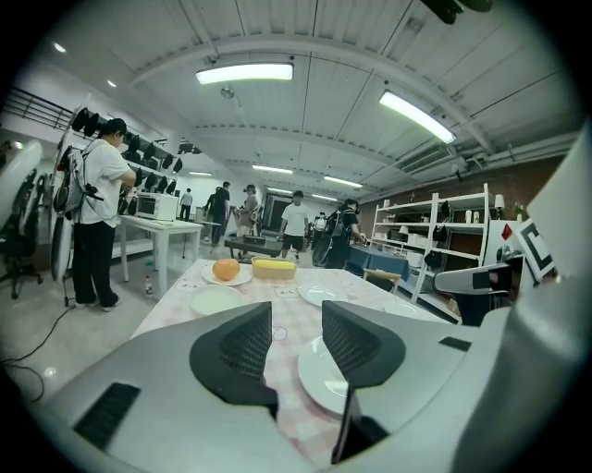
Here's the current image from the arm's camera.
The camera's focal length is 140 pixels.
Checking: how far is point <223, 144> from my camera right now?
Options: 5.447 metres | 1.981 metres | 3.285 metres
3.285 metres
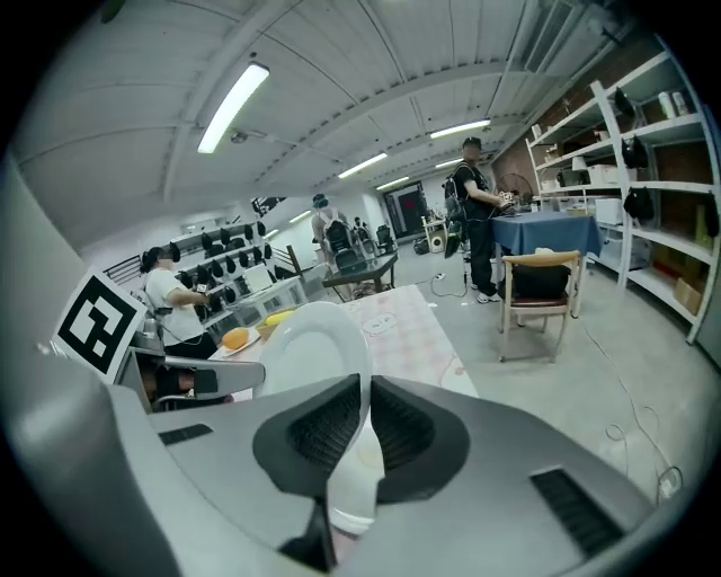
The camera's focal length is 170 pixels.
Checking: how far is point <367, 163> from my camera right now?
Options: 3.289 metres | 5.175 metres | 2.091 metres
3.289 metres
